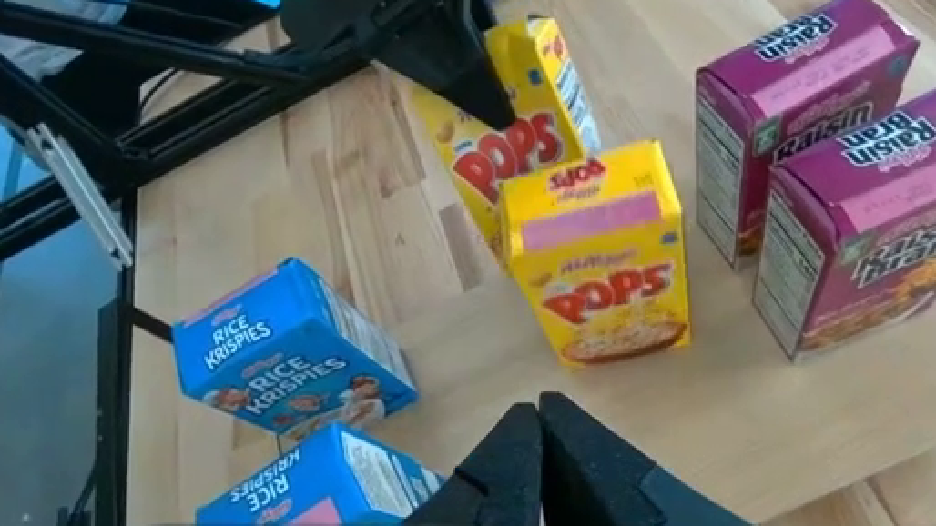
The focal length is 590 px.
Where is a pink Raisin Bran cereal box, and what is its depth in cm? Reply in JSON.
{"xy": [807, 84], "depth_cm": 23.3}
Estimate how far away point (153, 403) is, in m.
0.502
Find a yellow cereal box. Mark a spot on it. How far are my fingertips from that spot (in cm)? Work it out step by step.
Where the fingertips would meet: at (539, 415), depth ≈ 10.9 cm
Yellow cereal box: at (592, 230), depth ≈ 23.7 cm
Ahead = object depth − fingertip depth = 23.7 − 10.9 = 12.8 cm
Right of the fingertips ≈ 3.4 cm
Down from the fingertips ≈ -5.2 cm
Distance = √(ahead² + right² + down²) = √(12.8² + 3.4² + (-5.2)²) = 14.2 cm
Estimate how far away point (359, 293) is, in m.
0.480
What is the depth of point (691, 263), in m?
0.352
